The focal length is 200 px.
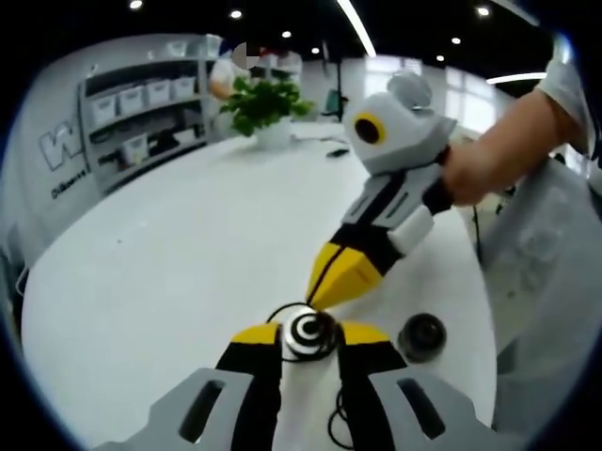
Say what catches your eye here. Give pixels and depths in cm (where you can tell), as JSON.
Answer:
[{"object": "wheel", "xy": [308, 333], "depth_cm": 13.4}, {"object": "thin black rubber ring", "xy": [279, 311]}]

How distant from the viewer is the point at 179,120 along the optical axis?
6.344ft

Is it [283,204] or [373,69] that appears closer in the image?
[283,204]

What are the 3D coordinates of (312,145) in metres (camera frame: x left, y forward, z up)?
(-0.025, 0.752, 0.344)

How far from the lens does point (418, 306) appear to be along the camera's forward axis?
164 millimetres

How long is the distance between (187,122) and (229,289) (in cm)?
285.3

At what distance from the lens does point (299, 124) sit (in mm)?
1490

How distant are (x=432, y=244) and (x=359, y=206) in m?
0.150

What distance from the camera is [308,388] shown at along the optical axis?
4.44 inches

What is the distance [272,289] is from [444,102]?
5248 mm

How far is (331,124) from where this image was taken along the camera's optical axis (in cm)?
143.3

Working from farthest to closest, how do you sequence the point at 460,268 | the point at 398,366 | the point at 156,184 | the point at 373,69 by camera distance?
the point at 373,69, the point at 156,184, the point at 460,268, the point at 398,366

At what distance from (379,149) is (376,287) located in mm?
131

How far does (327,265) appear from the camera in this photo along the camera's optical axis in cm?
13.7

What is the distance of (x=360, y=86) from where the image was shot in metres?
3.654

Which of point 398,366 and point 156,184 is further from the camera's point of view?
point 156,184

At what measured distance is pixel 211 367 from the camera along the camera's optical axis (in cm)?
12.2

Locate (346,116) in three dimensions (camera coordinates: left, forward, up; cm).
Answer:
(-3.4, 14.7, 9.6)
